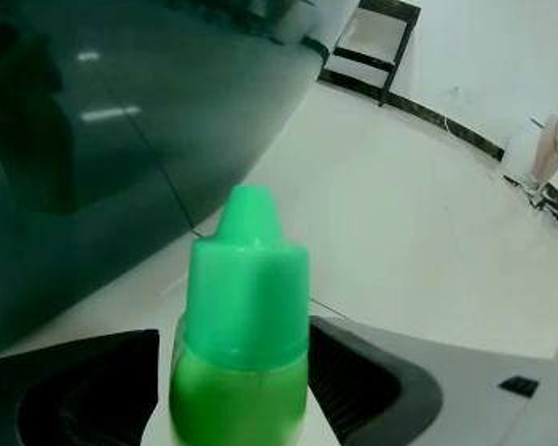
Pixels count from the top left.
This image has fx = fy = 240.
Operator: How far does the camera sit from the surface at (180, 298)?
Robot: 23.0 centimeters
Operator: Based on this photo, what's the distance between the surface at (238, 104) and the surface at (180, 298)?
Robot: 20.0 centimeters
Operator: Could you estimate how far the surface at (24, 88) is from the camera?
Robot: 5.7 centimeters
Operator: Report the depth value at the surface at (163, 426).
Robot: 14.3 centimeters
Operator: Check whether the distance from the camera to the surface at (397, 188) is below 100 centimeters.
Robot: yes
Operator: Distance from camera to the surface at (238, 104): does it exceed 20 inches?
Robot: no
